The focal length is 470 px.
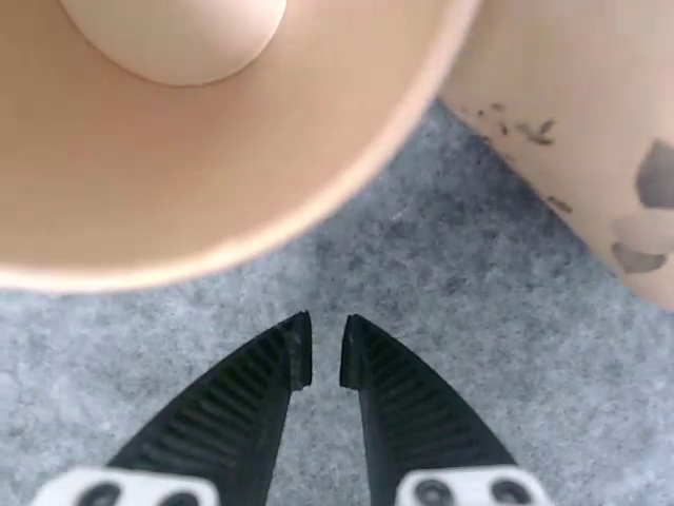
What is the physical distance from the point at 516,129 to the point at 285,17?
0.064m

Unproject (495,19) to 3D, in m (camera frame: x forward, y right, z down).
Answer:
(0.069, 0.021, -0.034)

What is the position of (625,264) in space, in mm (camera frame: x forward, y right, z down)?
(101, 59, 2)

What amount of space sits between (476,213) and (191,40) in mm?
87

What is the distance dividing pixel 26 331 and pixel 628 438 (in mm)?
182

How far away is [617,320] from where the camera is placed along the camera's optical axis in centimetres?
14.4

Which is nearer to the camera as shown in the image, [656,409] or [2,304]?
[2,304]

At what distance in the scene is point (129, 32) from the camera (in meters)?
0.115

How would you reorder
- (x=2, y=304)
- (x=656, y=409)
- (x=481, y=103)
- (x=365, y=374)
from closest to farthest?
(x=481, y=103) → (x=365, y=374) → (x=2, y=304) → (x=656, y=409)

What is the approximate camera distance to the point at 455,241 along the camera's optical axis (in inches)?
5.28

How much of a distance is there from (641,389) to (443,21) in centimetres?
14.8

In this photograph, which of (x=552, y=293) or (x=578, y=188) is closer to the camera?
(x=578, y=188)

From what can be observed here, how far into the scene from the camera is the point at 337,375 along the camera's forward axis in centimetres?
13.9

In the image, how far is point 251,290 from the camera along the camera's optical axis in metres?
0.132

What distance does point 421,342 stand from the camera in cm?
13.9

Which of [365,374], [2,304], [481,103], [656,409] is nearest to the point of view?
[481,103]

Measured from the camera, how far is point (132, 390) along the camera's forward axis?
0.135 metres

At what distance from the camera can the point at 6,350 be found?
130 millimetres

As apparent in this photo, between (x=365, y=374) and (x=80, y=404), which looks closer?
(x=365, y=374)

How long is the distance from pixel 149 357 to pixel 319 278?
2.07 inches

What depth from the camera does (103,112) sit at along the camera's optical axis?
0.305 feet

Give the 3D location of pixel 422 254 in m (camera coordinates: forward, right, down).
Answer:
(0.134, 0.021, 0.000)

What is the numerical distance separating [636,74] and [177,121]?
82 millimetres
